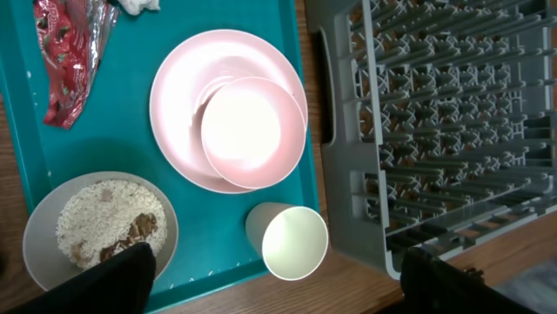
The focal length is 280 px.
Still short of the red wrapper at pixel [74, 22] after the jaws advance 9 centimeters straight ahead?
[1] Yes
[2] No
1
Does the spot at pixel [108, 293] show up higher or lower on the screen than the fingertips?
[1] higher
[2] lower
2
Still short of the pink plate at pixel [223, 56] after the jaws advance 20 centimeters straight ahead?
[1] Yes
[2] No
1
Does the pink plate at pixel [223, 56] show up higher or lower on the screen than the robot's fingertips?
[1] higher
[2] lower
1
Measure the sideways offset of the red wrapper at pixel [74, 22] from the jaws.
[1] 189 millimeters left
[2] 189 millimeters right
1
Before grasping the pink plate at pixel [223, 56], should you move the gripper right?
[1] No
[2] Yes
1
